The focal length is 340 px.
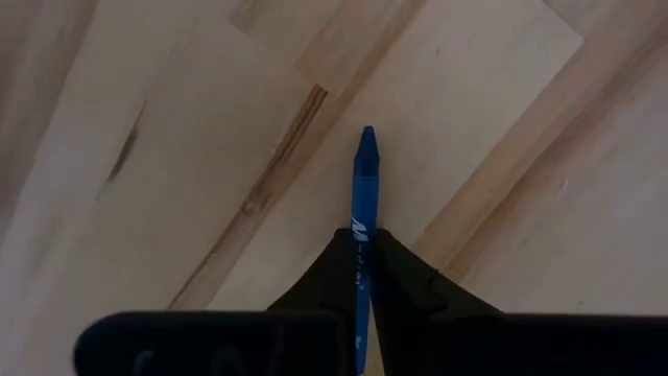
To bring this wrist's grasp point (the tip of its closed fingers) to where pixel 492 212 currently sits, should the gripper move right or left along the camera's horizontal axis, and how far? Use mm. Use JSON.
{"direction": "right", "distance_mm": 37}

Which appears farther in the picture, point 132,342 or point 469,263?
point 469,263

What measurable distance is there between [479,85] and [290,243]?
0.071 m

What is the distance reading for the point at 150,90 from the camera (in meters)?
0.091

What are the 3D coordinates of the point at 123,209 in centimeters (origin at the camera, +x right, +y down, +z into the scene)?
(-6.5, 0.6, 10.3)

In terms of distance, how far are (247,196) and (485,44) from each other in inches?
3.05

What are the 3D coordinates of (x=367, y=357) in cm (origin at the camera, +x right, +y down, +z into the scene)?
(1.1, 6.0, 12.1)

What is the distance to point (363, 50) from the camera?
8.7 centimetres

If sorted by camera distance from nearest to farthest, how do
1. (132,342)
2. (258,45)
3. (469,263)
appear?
1. (132,342)
2. (258,45)
3. (469,263)

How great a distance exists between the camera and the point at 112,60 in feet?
0.289

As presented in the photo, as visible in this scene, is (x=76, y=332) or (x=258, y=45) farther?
(x=76, y=332)

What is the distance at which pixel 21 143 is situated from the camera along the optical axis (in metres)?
0.096

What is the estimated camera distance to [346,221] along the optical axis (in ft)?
0.340

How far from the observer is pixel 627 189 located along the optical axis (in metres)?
0.100

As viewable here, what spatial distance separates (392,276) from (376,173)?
0.103ft

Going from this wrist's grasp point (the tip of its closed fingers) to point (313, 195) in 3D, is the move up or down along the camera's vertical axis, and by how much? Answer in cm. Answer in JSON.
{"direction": "up", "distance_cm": 1.8}

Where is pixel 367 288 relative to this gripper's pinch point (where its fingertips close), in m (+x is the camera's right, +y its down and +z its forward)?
(0.000, 0.011, -0.006)

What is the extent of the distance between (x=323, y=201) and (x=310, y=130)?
0.021m

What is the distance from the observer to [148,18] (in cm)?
8.5

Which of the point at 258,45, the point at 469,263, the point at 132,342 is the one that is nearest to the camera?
the point at 132,342

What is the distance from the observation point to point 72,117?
9.3 centimetres

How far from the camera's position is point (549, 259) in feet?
0.353

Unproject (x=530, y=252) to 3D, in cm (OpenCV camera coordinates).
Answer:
(6.2, 1.9, 10.7)

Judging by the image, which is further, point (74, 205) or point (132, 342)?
point (74, 205)

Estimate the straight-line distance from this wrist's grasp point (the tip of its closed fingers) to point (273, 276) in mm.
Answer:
32

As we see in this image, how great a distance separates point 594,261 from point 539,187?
3.4 centimetres
